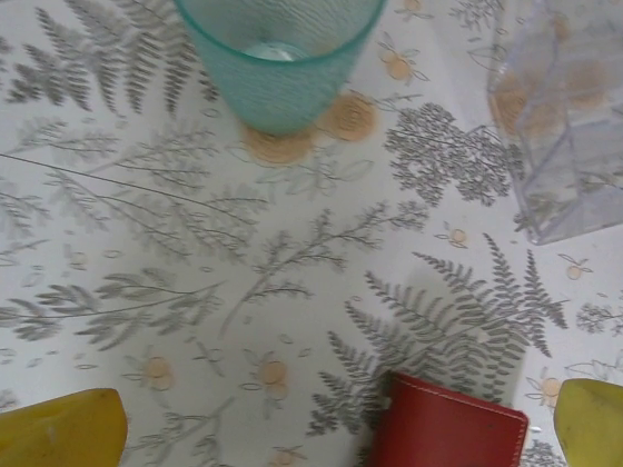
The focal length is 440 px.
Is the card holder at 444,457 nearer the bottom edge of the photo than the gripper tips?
Yes.
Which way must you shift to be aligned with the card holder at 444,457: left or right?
Right.
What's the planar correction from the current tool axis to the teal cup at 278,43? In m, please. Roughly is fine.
Left: 0.03 m, up: 0.07 m.
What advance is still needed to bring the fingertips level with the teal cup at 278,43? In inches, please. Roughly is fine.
8 in.
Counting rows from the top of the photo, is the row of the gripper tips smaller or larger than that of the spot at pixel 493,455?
Smaller.
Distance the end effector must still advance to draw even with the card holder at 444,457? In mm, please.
74 mm.
